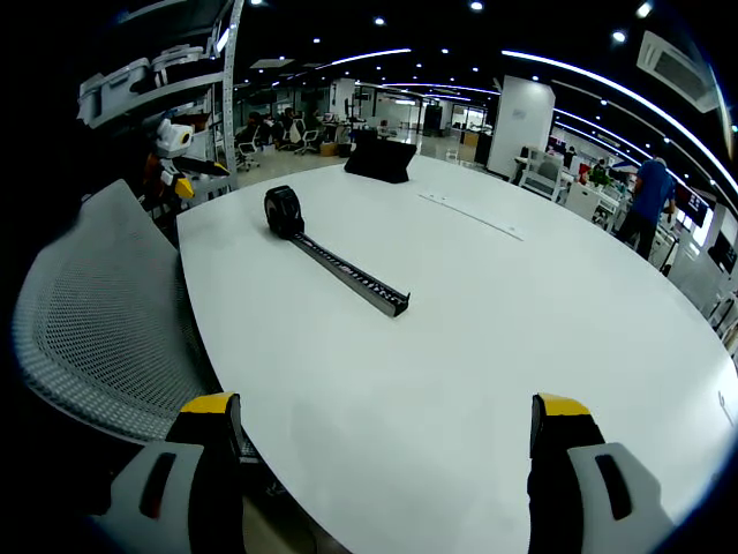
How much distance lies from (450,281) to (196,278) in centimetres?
40.1

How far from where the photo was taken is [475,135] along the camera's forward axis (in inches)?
198.86

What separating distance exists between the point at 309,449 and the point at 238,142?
492.6 centimetres

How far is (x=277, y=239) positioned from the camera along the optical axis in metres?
0.411

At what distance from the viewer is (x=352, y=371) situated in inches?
9.00

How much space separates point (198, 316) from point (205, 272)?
0.102 metres

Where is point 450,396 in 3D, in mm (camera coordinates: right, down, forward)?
(68, 108, 210)

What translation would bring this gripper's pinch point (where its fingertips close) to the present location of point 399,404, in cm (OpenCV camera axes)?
(1.5, 4.8, 7.8)

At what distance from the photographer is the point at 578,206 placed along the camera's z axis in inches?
82.32

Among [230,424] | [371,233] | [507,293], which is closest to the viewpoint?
[230,424]

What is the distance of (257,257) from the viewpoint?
36.6cm

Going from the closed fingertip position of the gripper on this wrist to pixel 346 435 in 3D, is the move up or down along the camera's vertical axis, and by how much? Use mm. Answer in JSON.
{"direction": "down", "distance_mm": 66}

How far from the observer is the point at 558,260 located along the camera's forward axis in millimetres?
428

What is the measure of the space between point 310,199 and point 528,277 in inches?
20.30

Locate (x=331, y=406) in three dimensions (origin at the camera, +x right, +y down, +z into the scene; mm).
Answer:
(-42, 110, 197)

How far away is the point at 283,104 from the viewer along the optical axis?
4.703m

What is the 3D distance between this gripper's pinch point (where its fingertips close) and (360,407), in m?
0.091

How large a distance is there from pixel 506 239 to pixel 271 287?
18.14 inches

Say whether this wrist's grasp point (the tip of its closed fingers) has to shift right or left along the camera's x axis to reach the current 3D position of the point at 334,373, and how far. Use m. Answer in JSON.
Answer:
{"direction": "left", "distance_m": 0.047}

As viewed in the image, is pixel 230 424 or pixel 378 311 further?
pixel 378 311

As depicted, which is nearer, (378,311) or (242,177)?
(378,311)

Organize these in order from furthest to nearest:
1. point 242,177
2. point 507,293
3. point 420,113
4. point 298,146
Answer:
point 420,113
point 298,146
point 242,177
point 507,293

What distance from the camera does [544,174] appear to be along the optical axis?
7.071ft

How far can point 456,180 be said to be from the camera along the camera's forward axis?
797mm

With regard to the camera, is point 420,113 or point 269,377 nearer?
point 269,377

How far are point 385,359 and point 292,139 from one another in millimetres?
5582

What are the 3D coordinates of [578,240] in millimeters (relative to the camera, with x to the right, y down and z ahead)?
(584, -127, 534)
